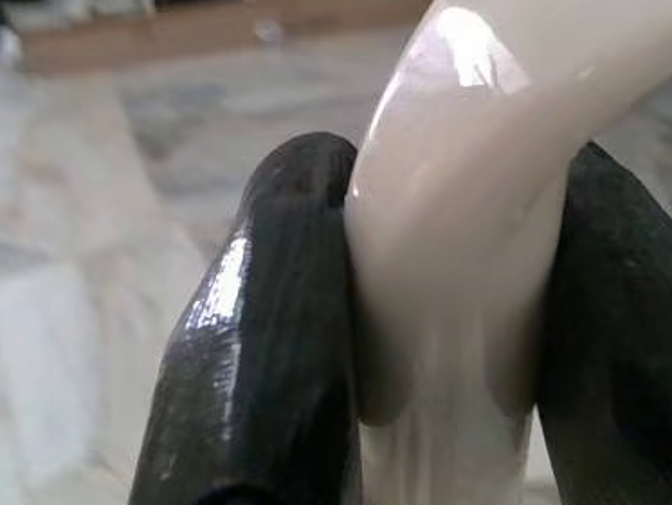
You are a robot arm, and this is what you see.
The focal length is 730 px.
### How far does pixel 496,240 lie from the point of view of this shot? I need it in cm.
That's 6.2 cm.

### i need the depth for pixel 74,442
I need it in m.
It's roughly 0.899 m from the lens.

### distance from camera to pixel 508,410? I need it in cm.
I'd estimate 7.9 cm.

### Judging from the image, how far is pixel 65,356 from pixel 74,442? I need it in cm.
Straight line: 13.0 cm.

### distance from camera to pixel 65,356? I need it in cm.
Approximately 98.2 cm.

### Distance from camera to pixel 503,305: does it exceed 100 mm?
no

